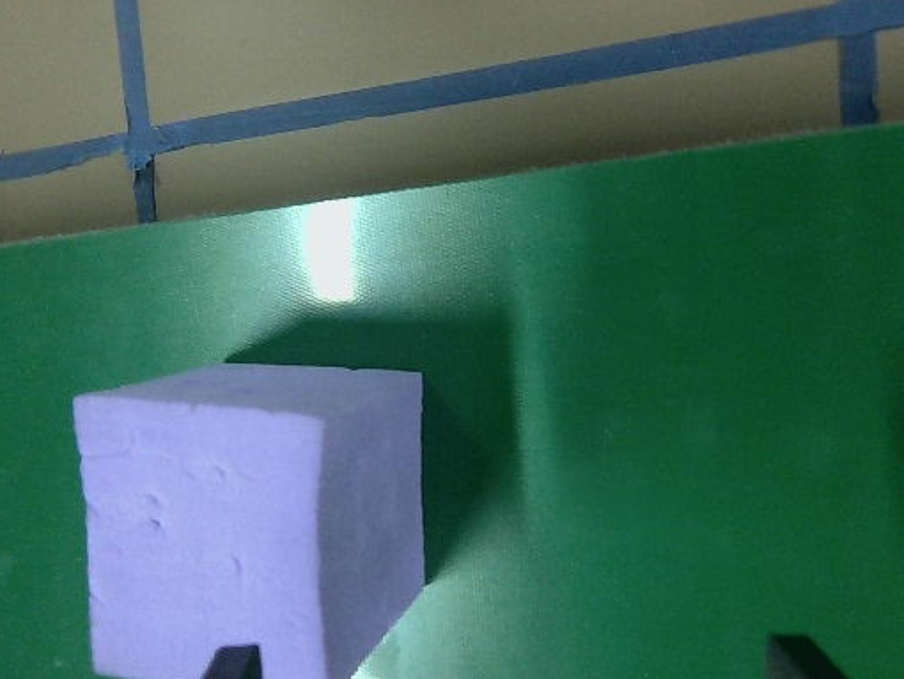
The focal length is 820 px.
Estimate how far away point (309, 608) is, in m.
0.170
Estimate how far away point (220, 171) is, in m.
0.294
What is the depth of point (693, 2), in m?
0.243
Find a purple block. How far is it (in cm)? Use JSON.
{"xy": [252, 490], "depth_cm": 17.1}
